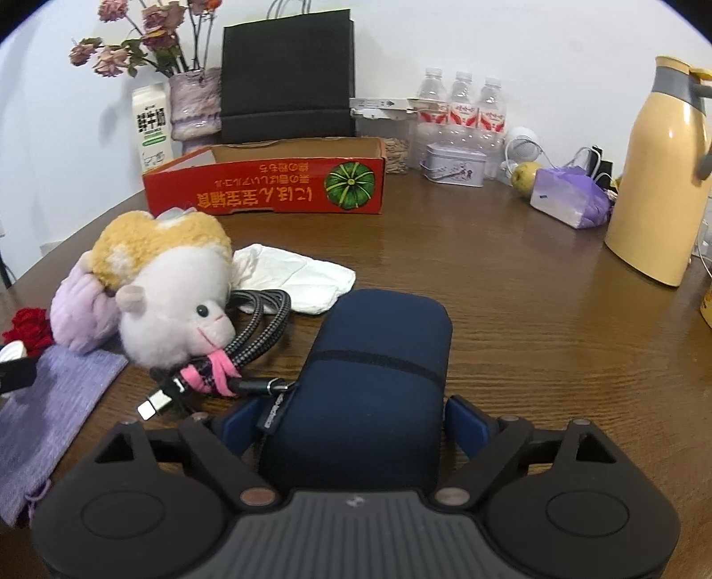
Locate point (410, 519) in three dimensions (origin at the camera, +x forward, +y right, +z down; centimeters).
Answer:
(5.0, 0.9, 3.4)

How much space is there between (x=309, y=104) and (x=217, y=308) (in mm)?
513

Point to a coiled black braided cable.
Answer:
(263, 321)

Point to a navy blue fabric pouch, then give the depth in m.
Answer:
(374, 356), 0.142 m

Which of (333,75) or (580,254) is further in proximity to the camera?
(333,75)

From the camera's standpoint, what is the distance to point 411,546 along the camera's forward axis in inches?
1.70

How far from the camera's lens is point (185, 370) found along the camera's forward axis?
0.143 m

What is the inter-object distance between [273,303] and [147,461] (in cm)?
14.1

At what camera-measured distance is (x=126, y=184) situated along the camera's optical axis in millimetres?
705

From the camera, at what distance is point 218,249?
18.3cm

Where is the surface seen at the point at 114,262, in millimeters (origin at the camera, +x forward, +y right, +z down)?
(168, -156, -37)

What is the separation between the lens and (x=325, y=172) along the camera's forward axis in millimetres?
356

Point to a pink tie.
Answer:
[222,372]

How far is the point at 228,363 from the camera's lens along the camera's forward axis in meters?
0.150

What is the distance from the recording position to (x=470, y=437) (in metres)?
0.111

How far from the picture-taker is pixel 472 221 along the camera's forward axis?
1.282 feet

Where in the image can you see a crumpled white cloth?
(294,276)

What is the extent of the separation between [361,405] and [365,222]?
283mm

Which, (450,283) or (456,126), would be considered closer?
(450,283)

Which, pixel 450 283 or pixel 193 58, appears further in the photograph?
pixel 193 58

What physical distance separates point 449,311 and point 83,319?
0.841 feet
